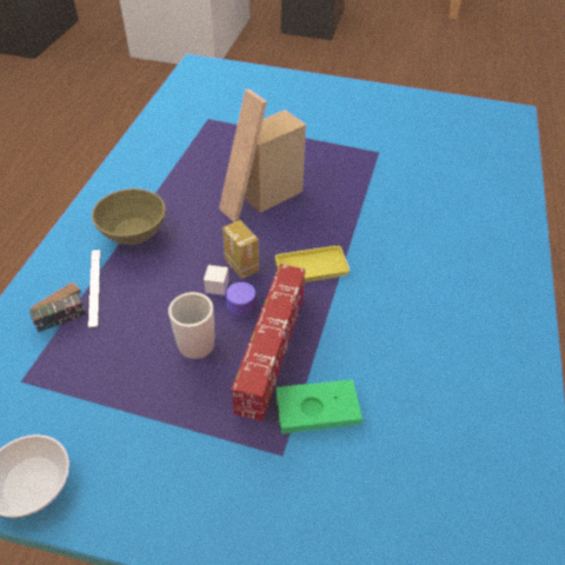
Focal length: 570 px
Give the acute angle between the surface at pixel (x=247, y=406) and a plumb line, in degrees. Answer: 0 degrees.
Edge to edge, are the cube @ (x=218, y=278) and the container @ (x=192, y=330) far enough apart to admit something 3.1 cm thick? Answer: Yes.
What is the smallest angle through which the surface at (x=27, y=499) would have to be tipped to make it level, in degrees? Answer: 0 degrees.
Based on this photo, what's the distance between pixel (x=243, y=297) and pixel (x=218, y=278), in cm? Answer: 4.8 cm.
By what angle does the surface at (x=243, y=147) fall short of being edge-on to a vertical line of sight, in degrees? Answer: 17 degrees.
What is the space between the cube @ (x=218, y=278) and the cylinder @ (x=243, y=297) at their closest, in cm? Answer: 1.1 cm.
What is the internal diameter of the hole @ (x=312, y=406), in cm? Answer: 2.7 cm.
